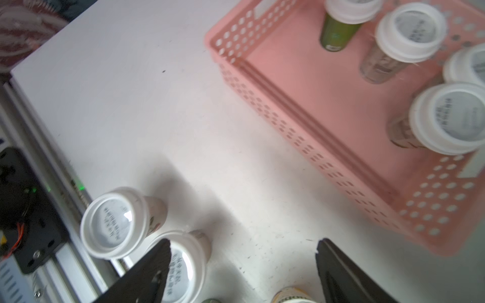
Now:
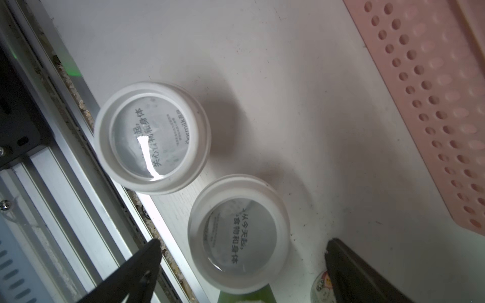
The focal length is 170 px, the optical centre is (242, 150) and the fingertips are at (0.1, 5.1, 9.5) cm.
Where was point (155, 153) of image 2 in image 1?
[117, 231]
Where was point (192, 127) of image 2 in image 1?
[131, 212]
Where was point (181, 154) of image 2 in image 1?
[130, 228]
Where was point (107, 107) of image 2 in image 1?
[88, 211]
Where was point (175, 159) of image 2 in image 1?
[127, 232]
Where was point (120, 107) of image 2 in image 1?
[95, 209]
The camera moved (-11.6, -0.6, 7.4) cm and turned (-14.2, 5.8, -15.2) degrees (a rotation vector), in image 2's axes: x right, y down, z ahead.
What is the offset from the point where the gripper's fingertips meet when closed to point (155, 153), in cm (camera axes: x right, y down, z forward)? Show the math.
Same point in image 1: (117, 231)
Lens distortion: small
Corrected for the turn = (117, 231) rotated by (14.2, -5.8, 15.2) degrees = (85, 152)
Shift in x = 85 - 155 = -70 px
Pixels from centre = 85 - 242 = -157 px
Depth = (focal length · move right - pixels from centre · move ahead) / shift = (170 · (-11.6) - (-157) · 7.4) / (-70) = (-1972 - (-1161.8)) / (-70) = -810.2 / (-70) = 11.6 cm
Right of the camera = (x - centre x) · depth / focal length = (155 - 242) · 11.6 / 170 = -5.9 cm
Down from the camera = (y - centre y) · depth / focal length = (153 - 150) · 11.6 / 170 = 0.2 cm
From the fingertips = (right, down, depth) - fingertips = (-5.9, 0.2, 11.6) - (0.1, 5.1, 9.5) = (-6.0, -4.9, 2.1) cm
Between the fingers? no
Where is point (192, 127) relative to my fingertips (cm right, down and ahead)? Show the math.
Same point in image 1: (131, 212)
Lens distortion: small
Corrected for the turn = (131, 212) rotated by (14.2, -5.8, 15.2) degrees = (102, 137)
Shift in x = 102 - 192 = -90 px
Pixels from centre = 102 - 242 = -140 px
Depth = (focal length · move right - pixels from centre · move ahead) / shift = (170 · (-11.6) - (-140) · 7.4) / (-90) = (-1972 - (-1036)) / (-90) = -936 / (-90) = 10.4 cm
Right of the camera = (x - centre x) · depth / focal length = (192 - 242) · 10.4 / 170 = -3.1 cm
Down from the camera = (y - centre y) · depth / focal length = (127 - 150) · 10.4 / 170 = -1.4 cm
From the fingertips = (right, down, depth) - fingertips = (-3.1, -1.4, 10.4) - (0.1, 5.1, 9.5) = (-3.2, -6.5, 0.9) cm
Between the fingers? no
